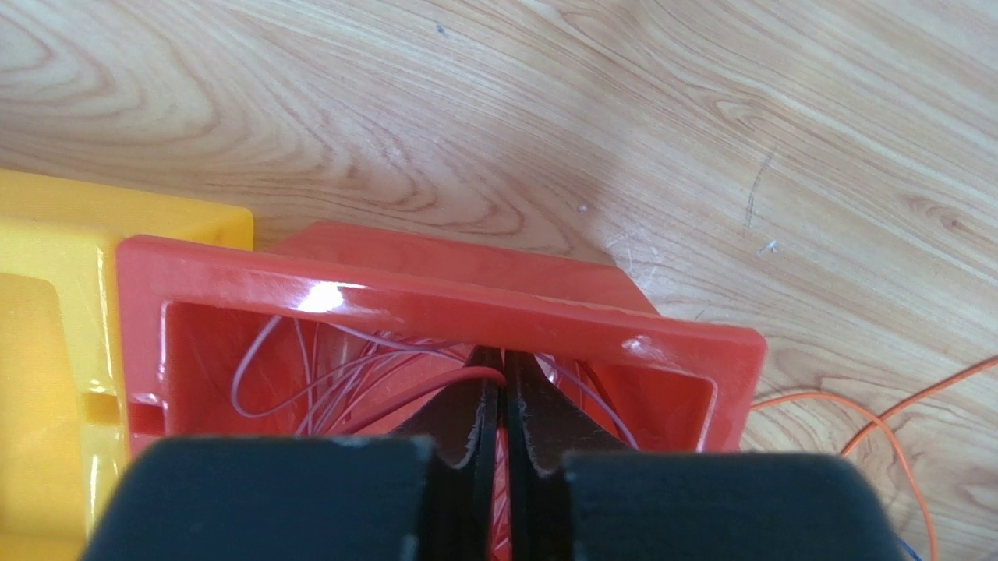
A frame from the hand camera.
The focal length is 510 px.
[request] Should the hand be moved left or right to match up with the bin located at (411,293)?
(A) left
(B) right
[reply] A
